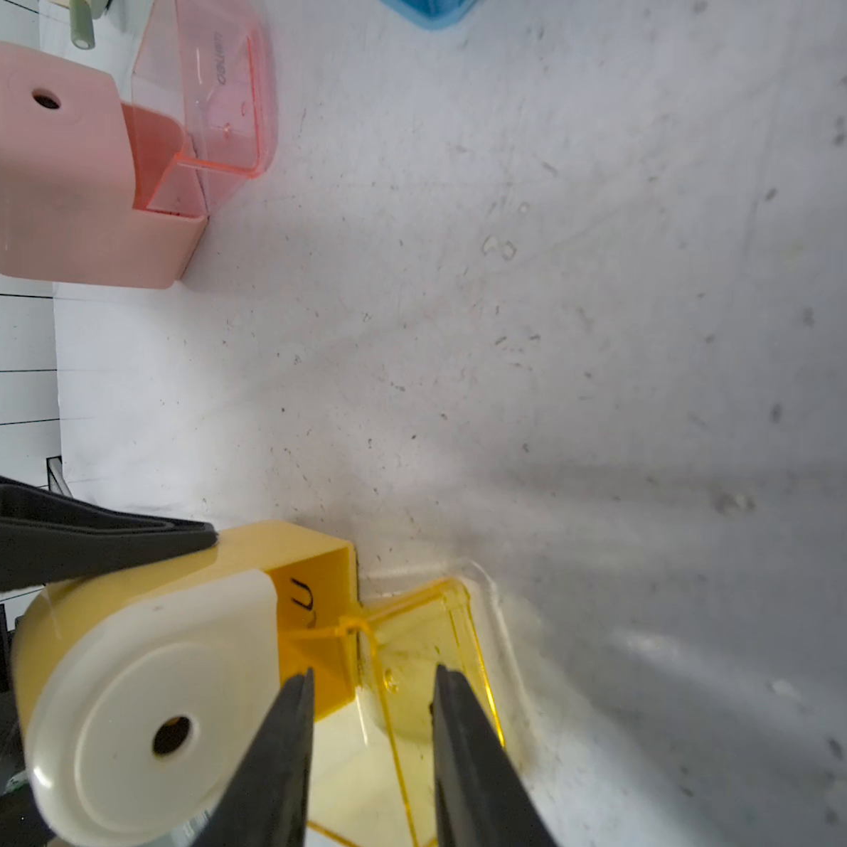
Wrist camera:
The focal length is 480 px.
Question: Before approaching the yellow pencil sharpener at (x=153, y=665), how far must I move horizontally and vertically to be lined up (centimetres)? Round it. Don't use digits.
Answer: Left: five centimetres, up: zero centimetres.

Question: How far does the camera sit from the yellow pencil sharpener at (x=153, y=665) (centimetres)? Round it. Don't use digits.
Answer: Ten centimetres.

